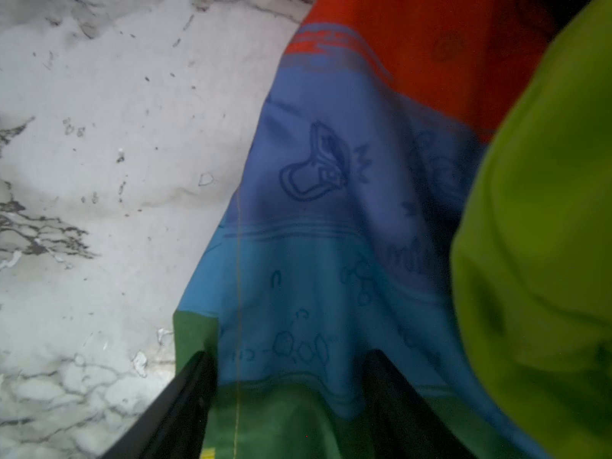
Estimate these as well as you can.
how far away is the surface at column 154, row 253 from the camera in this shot 3.9 in.
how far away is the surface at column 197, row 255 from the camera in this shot 3.9 in.
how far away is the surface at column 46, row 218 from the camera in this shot 3.9 in.
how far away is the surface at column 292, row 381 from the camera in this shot 3.6 in.
